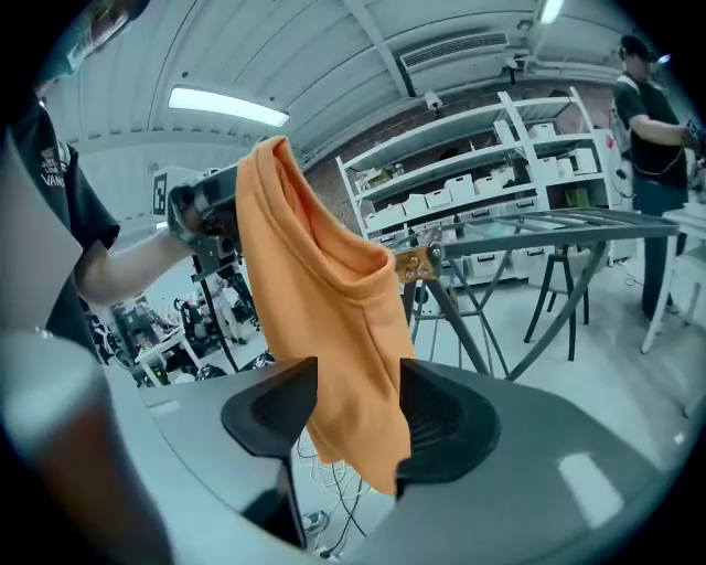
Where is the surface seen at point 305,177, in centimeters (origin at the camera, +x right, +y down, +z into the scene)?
(-94.5, -190.0, 278.2)

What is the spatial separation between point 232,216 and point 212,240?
0.122 ft

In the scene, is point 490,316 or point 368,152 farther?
point 368,152

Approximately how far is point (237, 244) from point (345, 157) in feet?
9.378

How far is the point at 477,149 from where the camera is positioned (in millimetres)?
1498

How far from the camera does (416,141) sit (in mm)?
1526

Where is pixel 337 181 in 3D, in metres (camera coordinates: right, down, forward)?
(-0.307, -1.617, 2.551)

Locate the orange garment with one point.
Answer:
(321, 297)

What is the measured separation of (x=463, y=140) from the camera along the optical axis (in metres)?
1.525

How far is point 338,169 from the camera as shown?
2.463 metres

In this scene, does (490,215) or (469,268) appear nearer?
(490,215)

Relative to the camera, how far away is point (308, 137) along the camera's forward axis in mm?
2248

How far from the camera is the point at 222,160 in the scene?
1805mm

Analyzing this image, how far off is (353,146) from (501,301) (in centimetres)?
286.0

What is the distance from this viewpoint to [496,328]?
104.7 centimetres

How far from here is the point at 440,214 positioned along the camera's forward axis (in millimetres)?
1710

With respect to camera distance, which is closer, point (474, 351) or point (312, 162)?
point (474, 351)

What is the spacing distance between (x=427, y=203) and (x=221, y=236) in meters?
1.820
